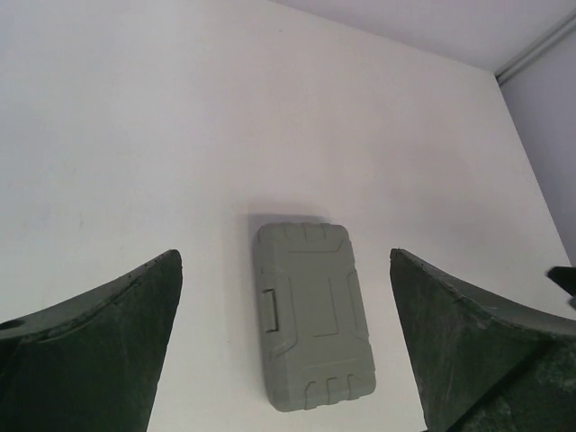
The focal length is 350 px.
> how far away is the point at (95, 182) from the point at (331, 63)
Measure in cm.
around 43.8 centimetres
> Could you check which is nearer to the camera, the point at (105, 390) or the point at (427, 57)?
the point at (105, 390)
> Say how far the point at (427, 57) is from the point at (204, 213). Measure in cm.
around 62.2 centimetres
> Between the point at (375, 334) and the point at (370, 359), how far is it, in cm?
around 7.2 centimetres
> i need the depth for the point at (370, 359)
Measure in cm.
around 38.6 centimetres
